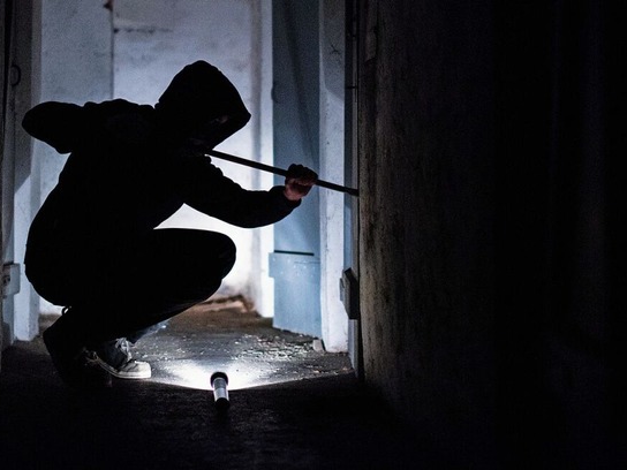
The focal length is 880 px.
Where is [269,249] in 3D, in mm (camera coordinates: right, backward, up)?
(-330, -6538, -107)

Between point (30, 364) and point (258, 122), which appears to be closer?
point (30, 364)

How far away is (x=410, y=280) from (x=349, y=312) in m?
1.21

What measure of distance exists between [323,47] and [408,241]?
2.22m

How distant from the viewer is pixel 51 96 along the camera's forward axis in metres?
6.63

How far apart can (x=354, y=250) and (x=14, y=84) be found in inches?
85.0

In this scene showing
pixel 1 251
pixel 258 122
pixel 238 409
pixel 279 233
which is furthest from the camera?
pixel 258 122

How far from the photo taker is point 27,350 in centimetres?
488

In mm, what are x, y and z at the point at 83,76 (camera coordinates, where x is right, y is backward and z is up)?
(-1751, -6708, 1207)

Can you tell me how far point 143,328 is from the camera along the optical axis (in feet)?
13.1

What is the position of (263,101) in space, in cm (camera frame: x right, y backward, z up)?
(-38, -666, 101)

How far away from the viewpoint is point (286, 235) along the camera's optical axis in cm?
576

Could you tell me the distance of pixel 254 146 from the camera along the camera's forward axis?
713 centimetres

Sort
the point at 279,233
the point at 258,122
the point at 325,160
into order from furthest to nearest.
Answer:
the point at 258,122 > the point at 279,233 > the point at 325,160

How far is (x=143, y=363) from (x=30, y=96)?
2.01m

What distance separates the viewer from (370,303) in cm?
382

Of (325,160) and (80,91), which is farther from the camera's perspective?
(80,91)

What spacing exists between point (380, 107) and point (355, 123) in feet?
2.54

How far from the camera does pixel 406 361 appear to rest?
3.11m

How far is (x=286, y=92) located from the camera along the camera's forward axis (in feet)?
19.0

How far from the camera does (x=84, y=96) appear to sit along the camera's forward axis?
6708 millimetres

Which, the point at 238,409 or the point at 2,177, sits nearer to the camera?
the point at 238,409

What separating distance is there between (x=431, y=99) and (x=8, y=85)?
2742mm
